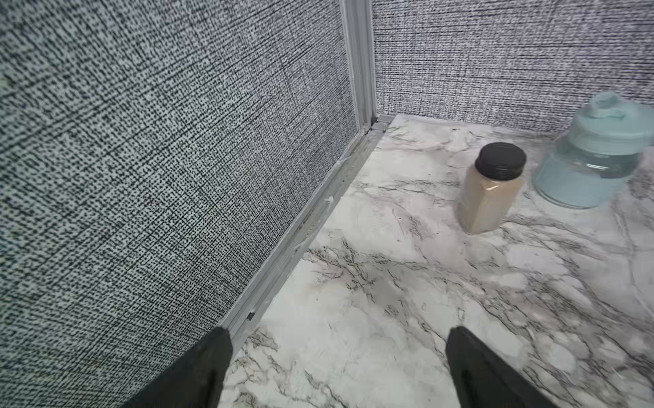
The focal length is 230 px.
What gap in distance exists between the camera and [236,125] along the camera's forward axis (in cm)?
28.4

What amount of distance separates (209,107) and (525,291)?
1.282ft

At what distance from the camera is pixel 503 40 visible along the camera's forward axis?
0.358 meters

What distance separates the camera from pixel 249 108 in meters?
0.293

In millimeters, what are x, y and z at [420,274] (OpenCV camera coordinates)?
(104, 76, 277)

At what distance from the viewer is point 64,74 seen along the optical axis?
16.2 cm

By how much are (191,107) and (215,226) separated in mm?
134

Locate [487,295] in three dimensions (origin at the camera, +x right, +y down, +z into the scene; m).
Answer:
(0.168, 0.091, 0.250)

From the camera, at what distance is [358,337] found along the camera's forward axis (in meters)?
0.249

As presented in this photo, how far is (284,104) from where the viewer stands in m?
0.340

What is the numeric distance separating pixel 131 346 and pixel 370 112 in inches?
20.88

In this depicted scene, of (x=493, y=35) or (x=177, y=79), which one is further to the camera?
(x=493, y=35)

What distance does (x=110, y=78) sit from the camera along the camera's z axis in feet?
0.595

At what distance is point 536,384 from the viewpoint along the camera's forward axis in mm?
201

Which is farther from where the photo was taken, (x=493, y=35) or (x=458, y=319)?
(x=493, y=35)

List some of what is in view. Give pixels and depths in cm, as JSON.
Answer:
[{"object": "teal lidded jar", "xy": [595, 159], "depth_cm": 24.5}]

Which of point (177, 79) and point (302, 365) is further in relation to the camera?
point (302, 365)

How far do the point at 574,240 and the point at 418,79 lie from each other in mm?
347
